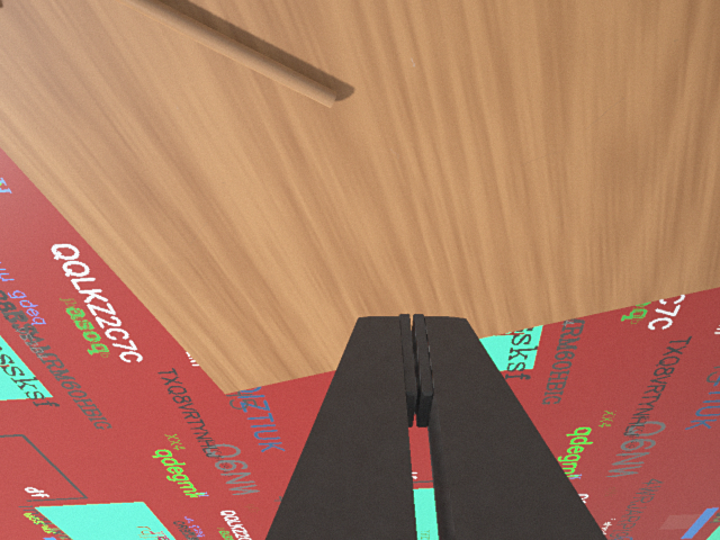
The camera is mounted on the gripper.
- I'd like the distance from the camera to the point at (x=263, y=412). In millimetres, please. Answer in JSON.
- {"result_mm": 304}
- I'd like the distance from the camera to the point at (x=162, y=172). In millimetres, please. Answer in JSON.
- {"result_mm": 190}
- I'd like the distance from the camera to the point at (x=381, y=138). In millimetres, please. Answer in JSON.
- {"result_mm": 182}
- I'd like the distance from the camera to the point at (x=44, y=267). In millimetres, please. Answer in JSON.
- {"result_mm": 225}
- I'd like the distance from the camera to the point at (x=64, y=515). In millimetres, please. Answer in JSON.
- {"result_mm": 400}
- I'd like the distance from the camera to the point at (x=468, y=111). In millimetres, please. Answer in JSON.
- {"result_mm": 175}
